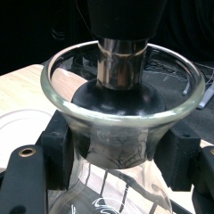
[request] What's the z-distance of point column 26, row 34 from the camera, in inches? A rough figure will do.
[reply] roughly 52 in
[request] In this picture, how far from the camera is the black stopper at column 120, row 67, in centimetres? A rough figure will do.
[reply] roughly 7 cm
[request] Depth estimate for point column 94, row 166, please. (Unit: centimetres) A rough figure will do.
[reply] roughly 8 cm
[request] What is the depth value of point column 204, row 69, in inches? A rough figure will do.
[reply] roughly 78 in
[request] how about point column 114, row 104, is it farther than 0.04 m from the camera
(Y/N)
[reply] Y
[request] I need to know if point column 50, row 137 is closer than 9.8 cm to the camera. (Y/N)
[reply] Y
